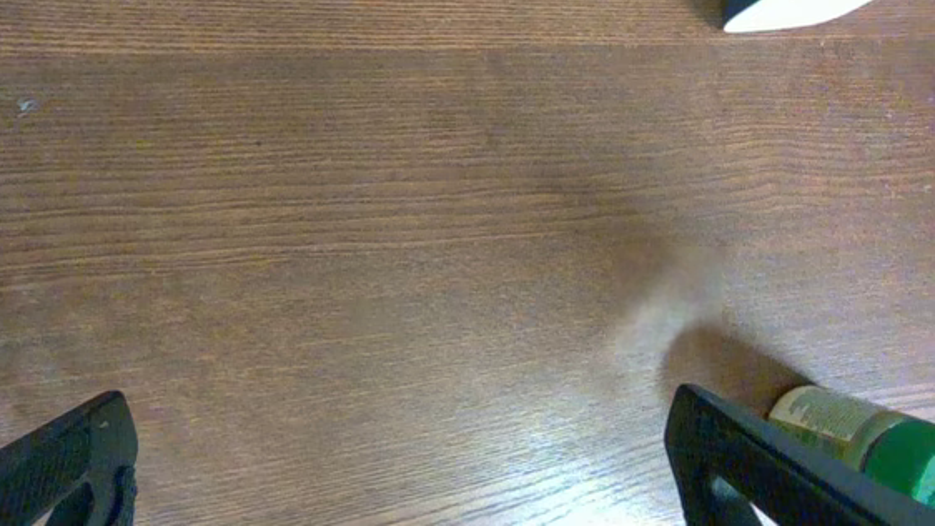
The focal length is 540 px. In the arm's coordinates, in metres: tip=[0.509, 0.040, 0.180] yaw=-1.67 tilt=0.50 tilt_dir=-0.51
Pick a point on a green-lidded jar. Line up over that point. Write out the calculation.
Green-lidded jar: at (880, 440)
Where the gripper would land: (322, 293)
Offset right in the image ≈ 0.288 m
Offset up in the image ≈ -0.075 m
Image right, in the arm's axes = (cos(yaw), sin(yaw)) = (cos(-1.67), sin(-1.67)) = (-0.099, -0.995)
Image up, in the arm's axes = (-sin(yaw), cos(yaw)) = (0.995, -0.099)
Move = offset right × image right + offset up × image up = 0.288 × (-0.099, -0.995) + (-0.075) × (0.995, -0.099) = (-0.103, -0.279) m
Goal = tip + move = (0.509, 0.040) + (-0.103, -0.279) = (0.406, -0.239) m
Distance to move = √((-0.103)² + (-0.279)²) = 0.297 m
Lined up already (within 0.02 m)? 0.297 ≥ 0.02, so no
